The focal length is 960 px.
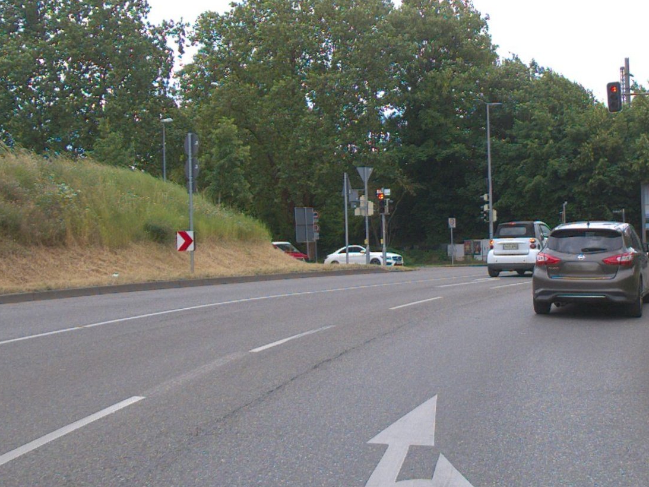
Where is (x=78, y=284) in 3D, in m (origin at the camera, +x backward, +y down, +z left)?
(-20.83, 0.83, 5.22)

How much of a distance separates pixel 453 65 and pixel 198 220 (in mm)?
38547

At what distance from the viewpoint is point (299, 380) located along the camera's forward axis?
9.46m

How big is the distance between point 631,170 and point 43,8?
113ft

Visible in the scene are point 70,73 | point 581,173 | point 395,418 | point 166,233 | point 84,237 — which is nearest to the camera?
point 395,418

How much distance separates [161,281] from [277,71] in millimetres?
46482

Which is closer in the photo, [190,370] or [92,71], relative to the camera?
[190,370]

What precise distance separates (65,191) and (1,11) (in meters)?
29.3

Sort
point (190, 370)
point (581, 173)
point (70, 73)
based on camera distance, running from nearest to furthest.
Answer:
point (190, 370), point (70, 73), point (581, 173)

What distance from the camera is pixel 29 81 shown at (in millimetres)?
48645

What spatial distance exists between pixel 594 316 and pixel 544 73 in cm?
5441

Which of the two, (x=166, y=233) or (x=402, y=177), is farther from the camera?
(x=402, y=177)

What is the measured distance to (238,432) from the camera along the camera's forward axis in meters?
7.19

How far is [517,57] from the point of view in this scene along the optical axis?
66958mm

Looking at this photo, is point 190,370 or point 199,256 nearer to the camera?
point 190,370

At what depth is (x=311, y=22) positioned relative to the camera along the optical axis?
209ft

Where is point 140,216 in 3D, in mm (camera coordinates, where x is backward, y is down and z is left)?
(-29063, -769, 5469)

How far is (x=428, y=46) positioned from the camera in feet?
227

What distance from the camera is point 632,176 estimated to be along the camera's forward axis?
187ft

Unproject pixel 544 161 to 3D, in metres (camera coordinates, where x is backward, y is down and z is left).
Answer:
(-59.85, -4.97, -13.89)

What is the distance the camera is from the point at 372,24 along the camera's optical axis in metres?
66.3

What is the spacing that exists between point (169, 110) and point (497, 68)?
28.3 meters

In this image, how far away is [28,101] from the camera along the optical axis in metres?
49.3
